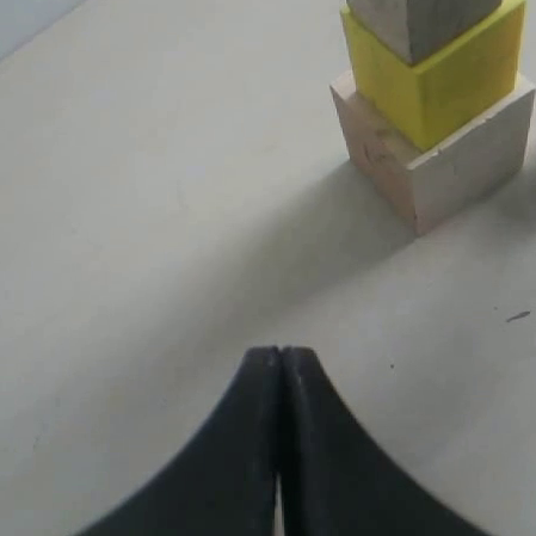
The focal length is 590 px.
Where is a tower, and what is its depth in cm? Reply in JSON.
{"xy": [438, 155], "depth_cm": 31.0}
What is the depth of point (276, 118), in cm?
45.1
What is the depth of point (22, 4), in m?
0.547
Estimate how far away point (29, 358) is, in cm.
41.4
